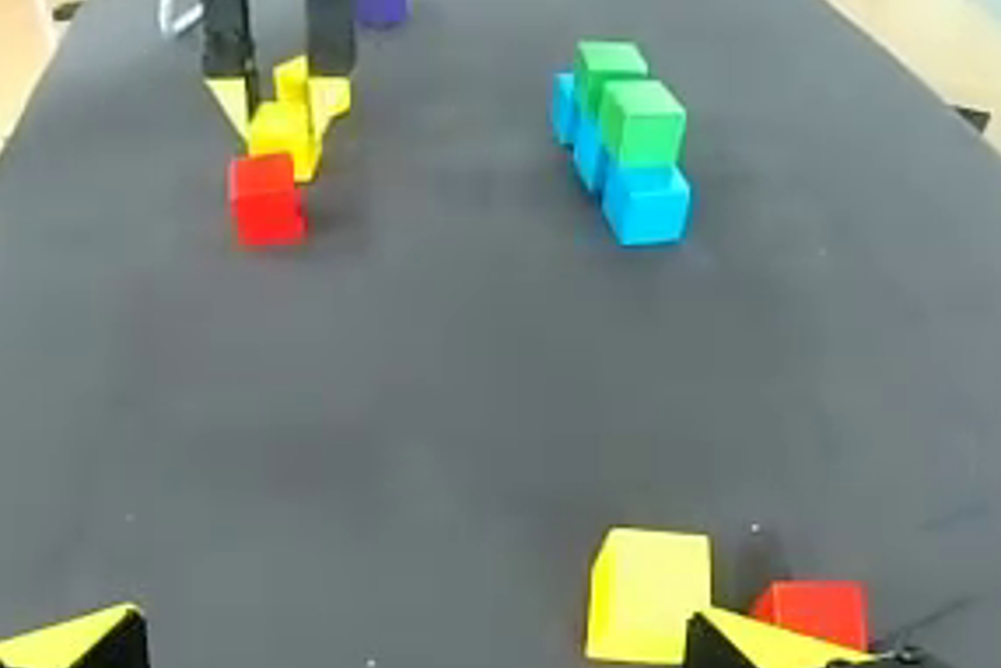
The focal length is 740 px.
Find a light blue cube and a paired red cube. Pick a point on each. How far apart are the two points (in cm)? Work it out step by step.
Light blue cube: at (596, 159), depth ≈ 34.3 cm
Paired red cube: at (260, 183), depth ≈ 31.4 cm
Gap in the image plane ≈ 15.5 cm
Depth gap = 34.3 − 31.4 = 2.9 cm
Distance = √(gap in the image plane² + depth gap²) = √(15.5² + 2.9²) = 15.8 cm
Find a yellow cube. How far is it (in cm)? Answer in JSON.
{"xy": [649, 575], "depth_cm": 19.3}
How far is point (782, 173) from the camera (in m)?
0.373
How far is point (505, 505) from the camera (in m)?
0.243
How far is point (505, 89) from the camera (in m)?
0.426
